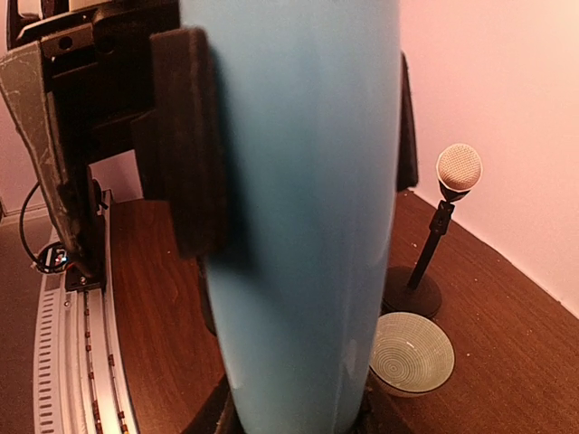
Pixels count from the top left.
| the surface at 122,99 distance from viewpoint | 10.9 centimetres |
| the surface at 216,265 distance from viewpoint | 4.7 centimetres |
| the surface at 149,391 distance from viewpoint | 28.0 centimetres |
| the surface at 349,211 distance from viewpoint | 4.2 centimetres |
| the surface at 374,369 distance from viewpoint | 31.5 centimetres |
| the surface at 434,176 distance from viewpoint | 72.3 centimetres |
